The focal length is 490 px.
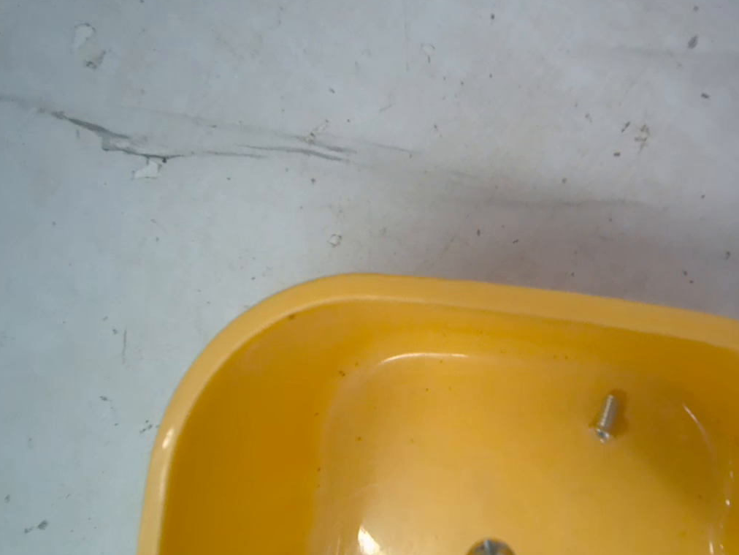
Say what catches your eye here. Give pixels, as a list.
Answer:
- storage box [478,297]

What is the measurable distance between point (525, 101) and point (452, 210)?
0.043 metres

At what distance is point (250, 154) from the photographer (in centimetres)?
19.7

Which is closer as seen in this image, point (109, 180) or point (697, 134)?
point (697, 134)

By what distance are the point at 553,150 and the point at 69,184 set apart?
17.9 centimetres

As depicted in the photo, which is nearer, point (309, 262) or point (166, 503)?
point (166, 503)

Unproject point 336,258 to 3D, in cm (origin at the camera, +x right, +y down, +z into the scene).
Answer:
(-1.0, -0.6, 18.2)

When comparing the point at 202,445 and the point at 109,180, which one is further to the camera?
the point at 109,180

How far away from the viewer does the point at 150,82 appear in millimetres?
212

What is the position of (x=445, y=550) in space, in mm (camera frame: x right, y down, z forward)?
(26, 86, 158)

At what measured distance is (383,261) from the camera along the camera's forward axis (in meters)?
0.177

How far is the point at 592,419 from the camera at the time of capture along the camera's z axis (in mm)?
146

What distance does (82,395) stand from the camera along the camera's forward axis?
0.209 meters

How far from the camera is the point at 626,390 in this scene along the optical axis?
0.142 metres

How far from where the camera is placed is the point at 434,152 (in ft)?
0.574

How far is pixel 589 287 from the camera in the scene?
153mm

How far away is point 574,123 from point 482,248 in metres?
0.050

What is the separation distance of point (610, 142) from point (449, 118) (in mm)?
56
